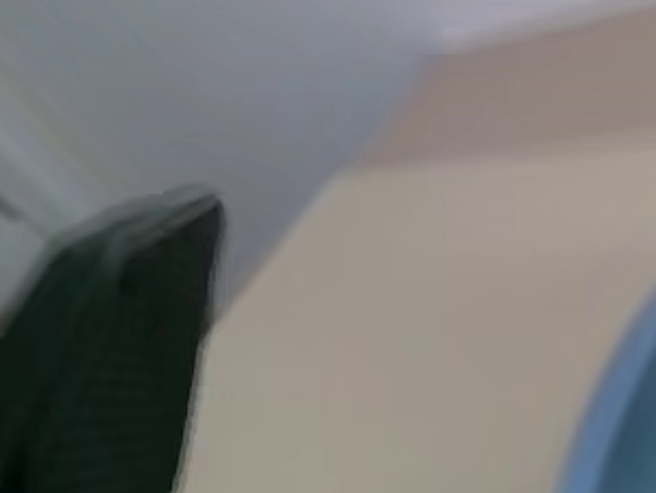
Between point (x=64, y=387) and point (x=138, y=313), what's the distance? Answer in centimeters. Roughly 1.3 cm in a straight line.
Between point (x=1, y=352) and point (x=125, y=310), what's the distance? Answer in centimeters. Roughly 1.0 cm in a straight line.
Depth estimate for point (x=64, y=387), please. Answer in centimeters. Roughly 6.5 cm from the viewpoint.
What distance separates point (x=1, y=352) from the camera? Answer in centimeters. Around 6.6 cm.
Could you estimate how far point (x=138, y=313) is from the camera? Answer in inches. It's 3.0 in away.
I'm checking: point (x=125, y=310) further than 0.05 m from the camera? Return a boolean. True
